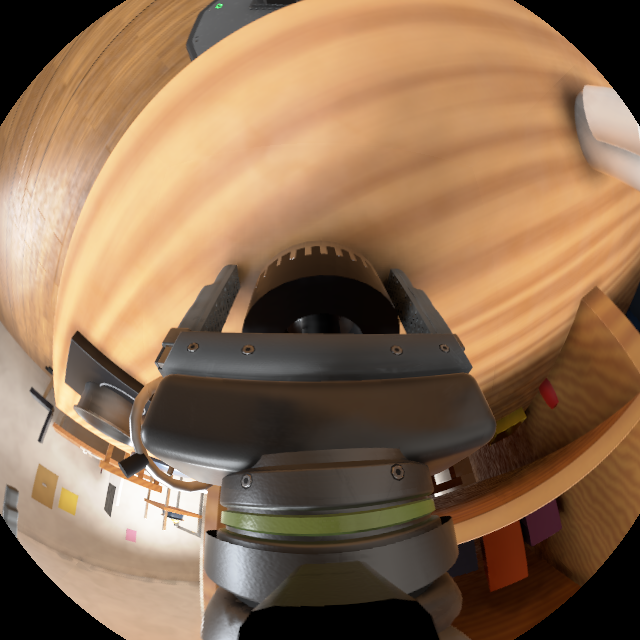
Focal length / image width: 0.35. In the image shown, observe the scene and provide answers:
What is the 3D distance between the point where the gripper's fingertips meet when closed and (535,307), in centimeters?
28.3

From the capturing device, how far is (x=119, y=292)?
15.3 centimetres

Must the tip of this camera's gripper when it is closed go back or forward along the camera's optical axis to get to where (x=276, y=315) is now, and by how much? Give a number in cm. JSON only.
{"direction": "back", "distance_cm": 3.9}

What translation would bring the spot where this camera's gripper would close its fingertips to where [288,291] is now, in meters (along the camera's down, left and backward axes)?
(0.017, 0.012, 0.048)

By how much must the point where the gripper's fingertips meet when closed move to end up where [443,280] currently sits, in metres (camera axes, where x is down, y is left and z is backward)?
(-0.002, -0.108, -0.007)

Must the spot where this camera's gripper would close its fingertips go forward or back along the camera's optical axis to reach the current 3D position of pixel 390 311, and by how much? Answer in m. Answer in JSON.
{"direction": "back", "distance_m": 0.036}

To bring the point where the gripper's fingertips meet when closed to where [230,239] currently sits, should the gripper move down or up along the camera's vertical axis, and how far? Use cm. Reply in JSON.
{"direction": "up", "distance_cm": 2.3}

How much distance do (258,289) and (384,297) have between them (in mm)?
71

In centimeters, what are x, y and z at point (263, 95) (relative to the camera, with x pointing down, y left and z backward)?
(-12.6, 3.2, -7.9)

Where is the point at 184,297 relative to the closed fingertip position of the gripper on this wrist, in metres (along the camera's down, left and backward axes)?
(0.013, 0.109, -0.004)

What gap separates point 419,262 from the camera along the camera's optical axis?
0.515 ft

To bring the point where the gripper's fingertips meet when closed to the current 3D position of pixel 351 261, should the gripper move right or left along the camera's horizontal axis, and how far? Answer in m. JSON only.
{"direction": "right", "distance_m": 0.023}

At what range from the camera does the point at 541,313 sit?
0.666 feet

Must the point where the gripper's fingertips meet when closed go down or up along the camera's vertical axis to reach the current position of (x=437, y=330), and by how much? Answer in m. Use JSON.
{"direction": "down", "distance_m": 0.037}

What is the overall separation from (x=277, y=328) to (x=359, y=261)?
6.4cm

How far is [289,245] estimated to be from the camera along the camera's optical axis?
0.475ft

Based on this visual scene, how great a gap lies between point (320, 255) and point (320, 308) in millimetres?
31

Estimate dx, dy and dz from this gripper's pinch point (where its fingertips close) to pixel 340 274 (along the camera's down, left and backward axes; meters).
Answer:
(0.009, -0.014, 0.051)

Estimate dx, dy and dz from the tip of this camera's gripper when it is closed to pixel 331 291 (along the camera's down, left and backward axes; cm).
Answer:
(1.7, -1.0, 4.7)

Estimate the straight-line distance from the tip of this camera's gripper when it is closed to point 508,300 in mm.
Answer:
212
